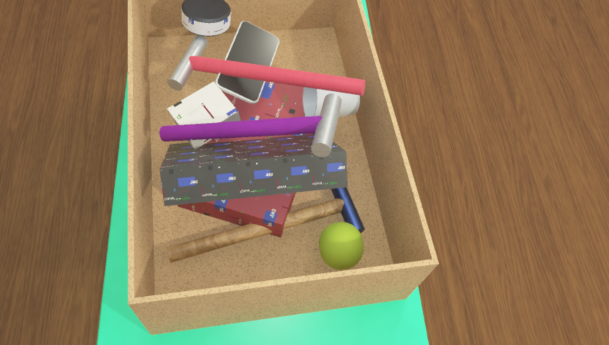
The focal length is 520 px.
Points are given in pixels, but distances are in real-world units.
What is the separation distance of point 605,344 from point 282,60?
149.0 cm

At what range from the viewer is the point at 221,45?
1067 millimetres

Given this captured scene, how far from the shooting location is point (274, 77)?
33.27 inches

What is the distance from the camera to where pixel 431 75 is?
226.1cm

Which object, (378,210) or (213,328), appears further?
(378,210)

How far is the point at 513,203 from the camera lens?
6.514ft

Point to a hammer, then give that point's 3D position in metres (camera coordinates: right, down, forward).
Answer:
[266,128], at (-0.055, -0.065, 0.764)

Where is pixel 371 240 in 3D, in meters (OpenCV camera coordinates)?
(0.114, 0.115, 0.886)

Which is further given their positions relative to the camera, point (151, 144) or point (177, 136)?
point (151, 144)

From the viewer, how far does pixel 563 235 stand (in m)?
1.938

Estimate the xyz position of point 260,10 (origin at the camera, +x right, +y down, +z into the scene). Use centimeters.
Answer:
(-8.8, -32.4, 104.5)

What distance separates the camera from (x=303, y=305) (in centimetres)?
77.6

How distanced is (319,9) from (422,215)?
1.760 ft

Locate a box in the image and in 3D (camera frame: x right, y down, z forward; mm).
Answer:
(204, 110), at (-160, -99, 836)

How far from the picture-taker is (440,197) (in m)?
1.971

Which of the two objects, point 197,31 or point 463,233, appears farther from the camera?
point 463,233

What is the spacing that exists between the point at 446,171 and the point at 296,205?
125.9 cm

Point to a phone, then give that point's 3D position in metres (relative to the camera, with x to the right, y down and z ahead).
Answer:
[246,52], at (-0.101, -0.211, 0.916)

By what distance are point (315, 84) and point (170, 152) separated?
0.253 metres

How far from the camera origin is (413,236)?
0.762 meters
